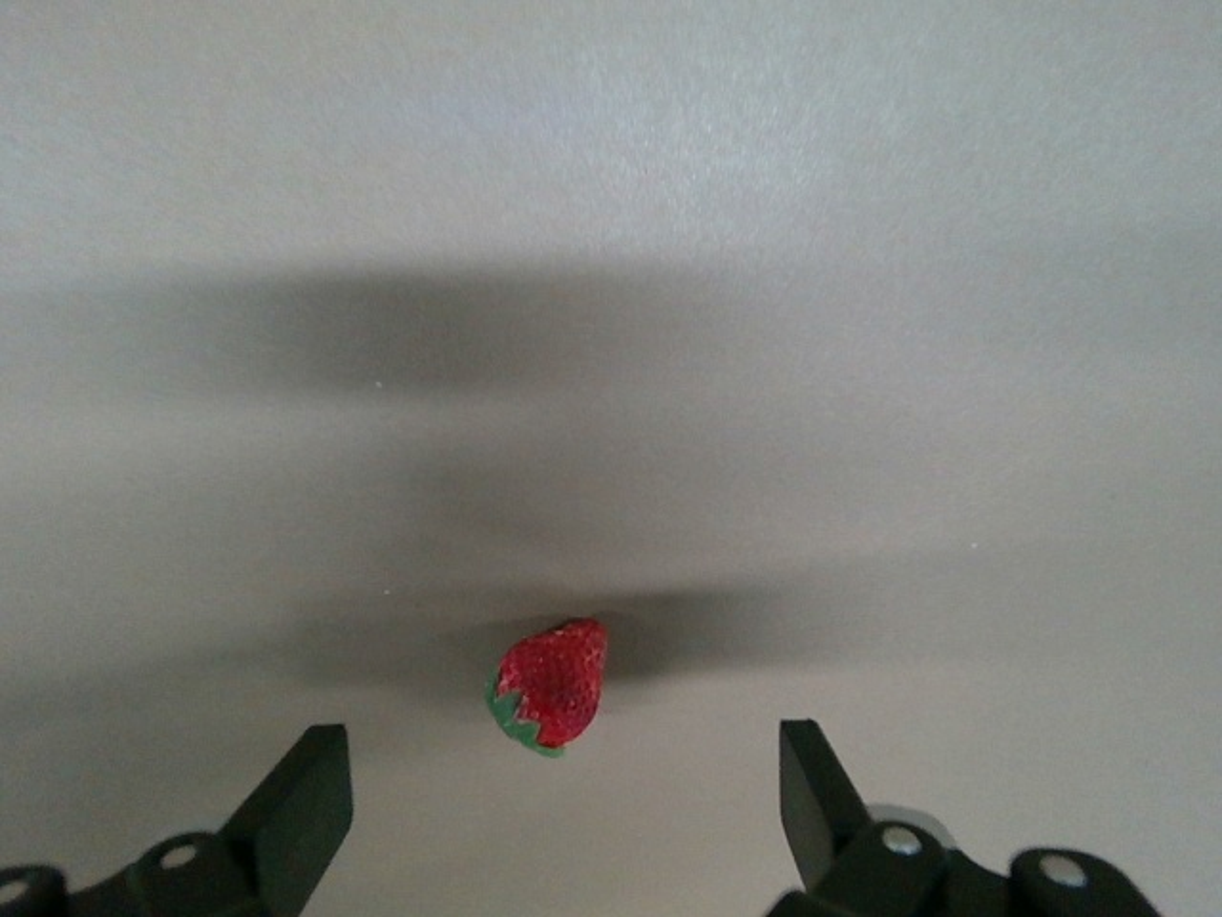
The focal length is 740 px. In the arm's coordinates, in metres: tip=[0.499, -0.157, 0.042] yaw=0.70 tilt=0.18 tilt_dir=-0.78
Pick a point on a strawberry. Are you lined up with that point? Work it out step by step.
Strawberry: at (545, 688)
Where the gripper would land: (573, 618)
Offset right in the picture ~ -0.007 m
Offset up in the picture ~ -0.013 m
Picture right, in the arm's axes = (cos(yaw), sin(yaw)) = (cos(0.70), sin(0.70)) = (0.765, 0.644)
Picture up, in the arm's axes = (-sin(yaw), cos(yaw)) = (-0.644, 0.765)
Move = offset right * picture right + offset up * picture up = -0.007 * (0.765, 0.644) + (-0.013) * (-0.644, 0.765) = (0.003, -0.014) m
New position = tip + move = (0.499, -0.157) + (0.003, -0.014) = (0.502, -0.171) m
Distance to move = sqrt(0.003**2 + (-0.014)**2) = 0.014 m
Lined up (within 0.02 m)? 0.014 < 0.02, so yes
